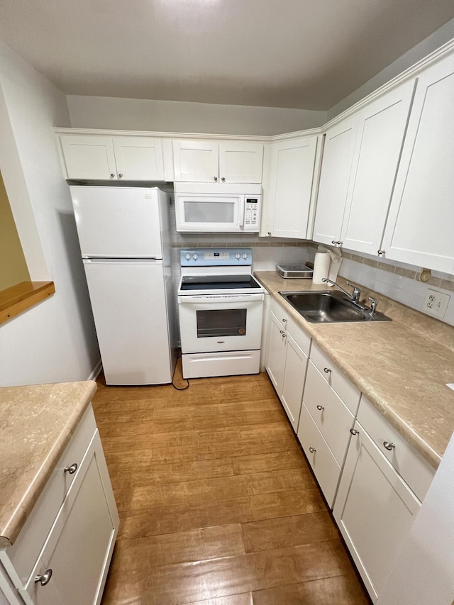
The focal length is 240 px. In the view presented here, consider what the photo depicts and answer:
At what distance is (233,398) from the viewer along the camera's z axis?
2117mm

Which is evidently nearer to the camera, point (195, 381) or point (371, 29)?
point (371, 29)

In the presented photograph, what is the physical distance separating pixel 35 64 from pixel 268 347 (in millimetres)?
2697

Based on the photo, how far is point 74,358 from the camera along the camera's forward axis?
198cm

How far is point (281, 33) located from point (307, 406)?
2.13 meters

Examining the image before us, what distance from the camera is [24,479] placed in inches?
23.3

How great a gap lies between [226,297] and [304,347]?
0.82 metres

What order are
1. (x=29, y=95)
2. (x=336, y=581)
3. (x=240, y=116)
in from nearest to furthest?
1. (x=336, y=581)
2. (x=29, y=95)
3. (x=240, y=116)

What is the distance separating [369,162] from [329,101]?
1187 mm

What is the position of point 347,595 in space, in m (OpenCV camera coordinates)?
(0.52, 1.26, 1.04)

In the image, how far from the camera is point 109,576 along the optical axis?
42.4 inches

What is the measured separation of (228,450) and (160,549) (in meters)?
0.62

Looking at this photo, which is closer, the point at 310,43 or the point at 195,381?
the point at 310,43

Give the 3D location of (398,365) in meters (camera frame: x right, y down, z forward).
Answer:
(0.73, 0.27, 1.03)

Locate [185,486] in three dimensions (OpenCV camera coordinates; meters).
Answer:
(-0.25, 1.09, 1.44)

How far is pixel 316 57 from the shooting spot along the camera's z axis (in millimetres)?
1503

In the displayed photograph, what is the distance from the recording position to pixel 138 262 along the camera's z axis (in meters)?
1.89

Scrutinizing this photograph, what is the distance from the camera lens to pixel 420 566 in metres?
0.61

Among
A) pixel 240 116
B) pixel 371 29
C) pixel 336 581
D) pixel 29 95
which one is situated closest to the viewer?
pixel 336 581

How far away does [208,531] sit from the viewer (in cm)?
124

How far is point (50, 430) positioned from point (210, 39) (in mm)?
2022

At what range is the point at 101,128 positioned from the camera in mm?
2035

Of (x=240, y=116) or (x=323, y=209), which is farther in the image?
(x=240, y=116)
